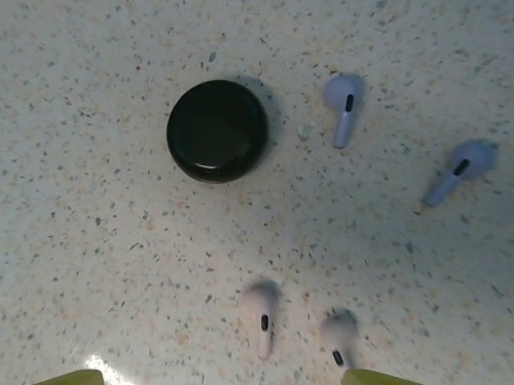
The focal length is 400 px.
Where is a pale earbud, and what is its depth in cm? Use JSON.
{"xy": [341, 95], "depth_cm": 18.5}
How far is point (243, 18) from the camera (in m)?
0.206
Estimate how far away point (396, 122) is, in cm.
18.7
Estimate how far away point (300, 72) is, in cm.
19.8
